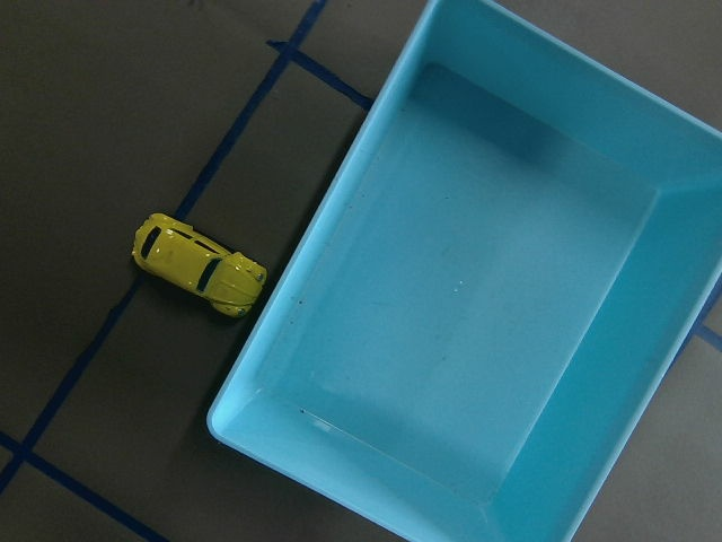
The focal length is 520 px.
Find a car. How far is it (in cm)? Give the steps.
Position in the image: (172, 251)
Edges: (136, 231), (257, 297)
Span in the image = sqrt((257 - 136)^2 + (297 - 231)^2) = 138 px
True span: about 10.6 cm
Distance from the camera = focal length * true span / span in the image = 520 * 10.6 / 138 = 39.9 cm
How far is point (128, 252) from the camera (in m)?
0.428
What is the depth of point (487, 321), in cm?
43.3
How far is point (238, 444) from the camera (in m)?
0.337
